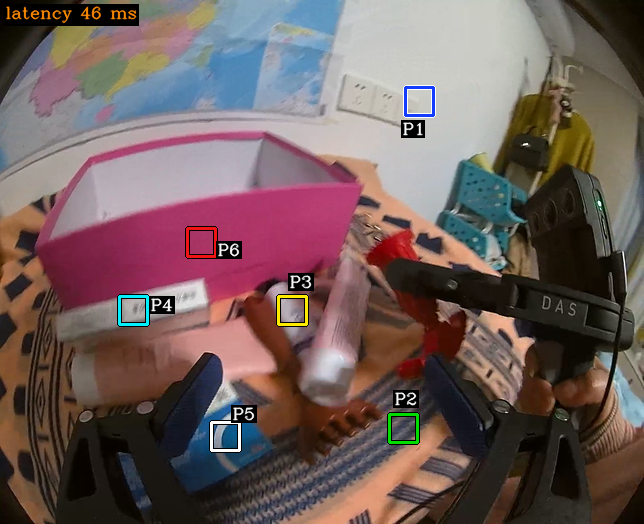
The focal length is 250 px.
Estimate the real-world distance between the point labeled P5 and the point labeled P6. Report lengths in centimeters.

14.3 cm.

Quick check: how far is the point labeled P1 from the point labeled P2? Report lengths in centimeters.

70.5 cm.

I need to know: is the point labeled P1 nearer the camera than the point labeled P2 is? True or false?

False.

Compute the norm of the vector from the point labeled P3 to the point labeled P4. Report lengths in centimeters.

13.1 cm.

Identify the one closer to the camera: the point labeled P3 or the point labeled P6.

The point labeled P6.

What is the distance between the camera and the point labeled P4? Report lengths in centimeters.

12.8 cm.

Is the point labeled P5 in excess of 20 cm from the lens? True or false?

False.

